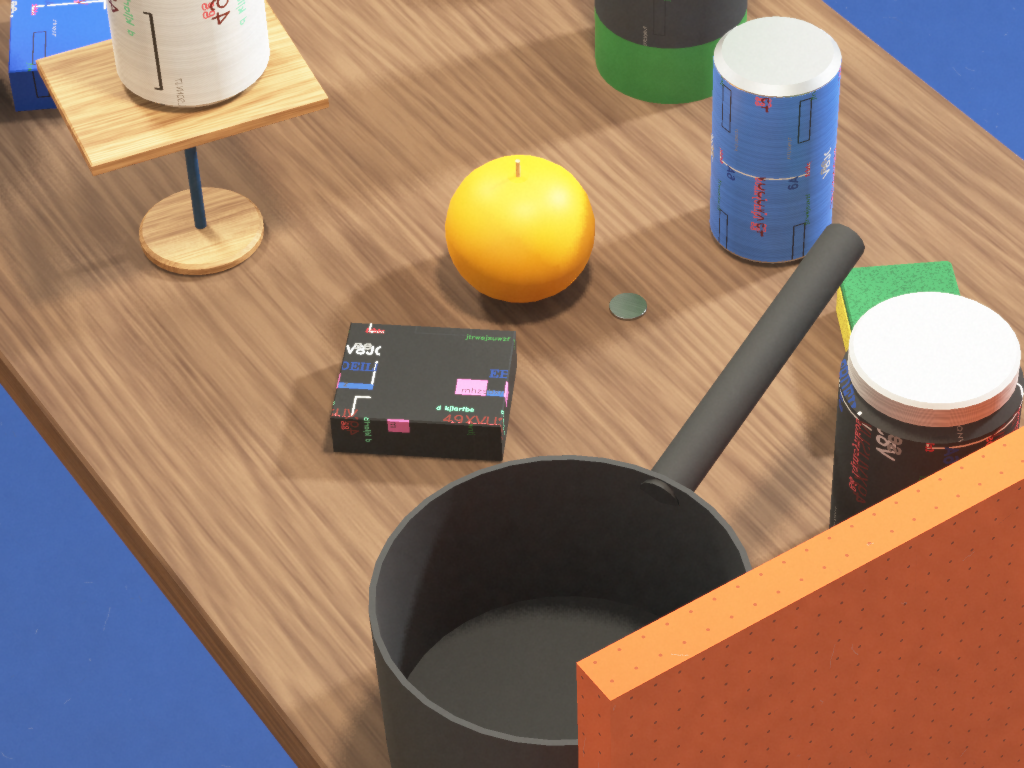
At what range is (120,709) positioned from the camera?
257.4cm

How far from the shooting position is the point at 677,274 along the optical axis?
155.2 centimetres

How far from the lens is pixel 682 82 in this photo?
5.403 ft

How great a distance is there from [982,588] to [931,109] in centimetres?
64.4

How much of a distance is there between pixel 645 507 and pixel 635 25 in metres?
0.39

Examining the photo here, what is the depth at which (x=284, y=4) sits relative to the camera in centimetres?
173.7

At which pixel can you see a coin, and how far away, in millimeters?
[628,306], 1532 millimeters

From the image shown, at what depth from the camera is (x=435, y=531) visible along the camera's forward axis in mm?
1320

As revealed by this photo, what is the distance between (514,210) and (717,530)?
0.27 m

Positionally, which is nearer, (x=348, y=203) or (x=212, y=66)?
(x=212, y=66)

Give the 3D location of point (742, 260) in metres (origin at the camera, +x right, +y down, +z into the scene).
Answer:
(0.125, -0.067, 1.559)

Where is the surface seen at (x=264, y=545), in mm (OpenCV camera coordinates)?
(-122, 79, 1419)

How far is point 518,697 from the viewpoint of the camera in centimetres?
133.9

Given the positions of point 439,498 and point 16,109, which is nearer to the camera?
point 439,498

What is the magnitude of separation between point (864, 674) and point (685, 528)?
28.8 cm

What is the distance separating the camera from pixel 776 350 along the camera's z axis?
135.1 centimetres

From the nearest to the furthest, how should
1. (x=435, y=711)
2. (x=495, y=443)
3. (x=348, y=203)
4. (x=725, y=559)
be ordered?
(x=435, y=711) < (x=725, y=559) < (x=495, y=443) < (x=348, y=203)

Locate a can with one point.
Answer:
[773, 138]

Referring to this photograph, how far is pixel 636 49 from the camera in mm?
1637
